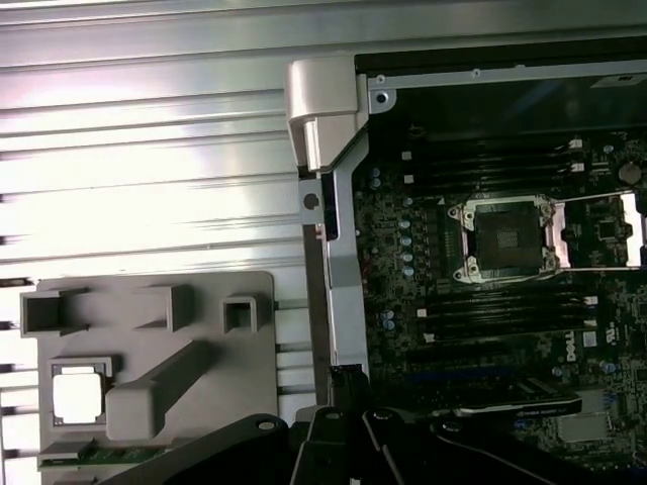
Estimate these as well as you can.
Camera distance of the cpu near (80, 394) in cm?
Close to 35.1 cm.

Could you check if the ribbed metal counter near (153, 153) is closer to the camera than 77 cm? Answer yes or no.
Yes

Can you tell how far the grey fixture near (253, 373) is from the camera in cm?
36.7 cm, roughly.

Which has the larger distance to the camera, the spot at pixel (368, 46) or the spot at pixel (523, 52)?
It's the spot at pixel (368, 46).

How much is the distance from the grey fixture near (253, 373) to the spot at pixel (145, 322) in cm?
Just about 10.9 cm.

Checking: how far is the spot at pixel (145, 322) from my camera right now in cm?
Somewhere near 36.6 cm.

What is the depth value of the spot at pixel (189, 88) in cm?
Its depth is about 37.4 cm.

